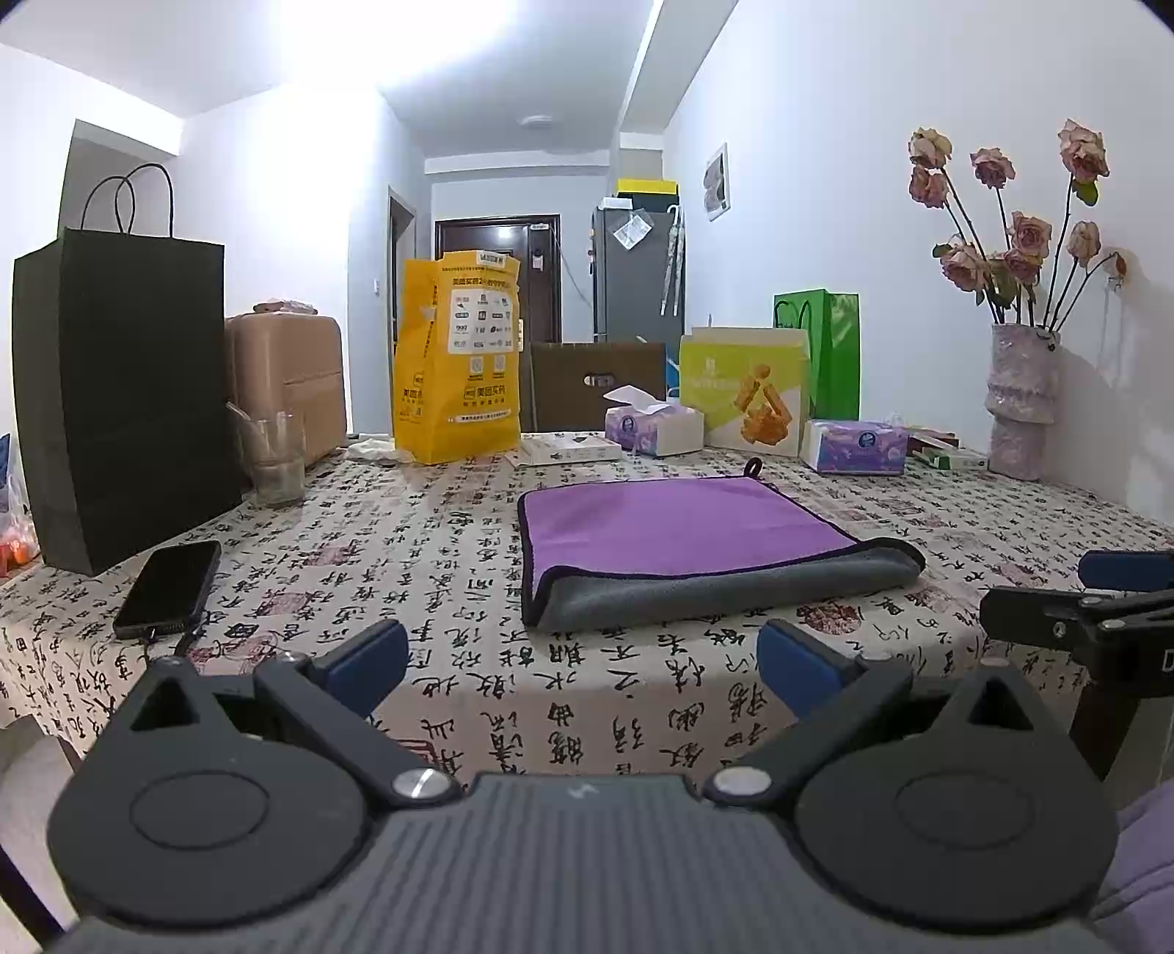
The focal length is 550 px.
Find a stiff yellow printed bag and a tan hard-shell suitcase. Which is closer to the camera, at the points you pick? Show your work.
Stiff yellow printed bag: at (457, 360), depth ≈ 74.1 cm
Tan hard-shell suitcase: at (290, 382), depth ≈ 65.6 cm
Comparison: 65.6 < 74.1
Answer: tan hard-shell suitcase
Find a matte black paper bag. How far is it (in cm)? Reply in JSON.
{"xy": [122, 390], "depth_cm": 37.8}
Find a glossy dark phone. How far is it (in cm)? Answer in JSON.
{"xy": [169, 578], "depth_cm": 34.1}
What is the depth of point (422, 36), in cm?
217.3
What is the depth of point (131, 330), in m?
0.379
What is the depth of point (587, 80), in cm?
287.6
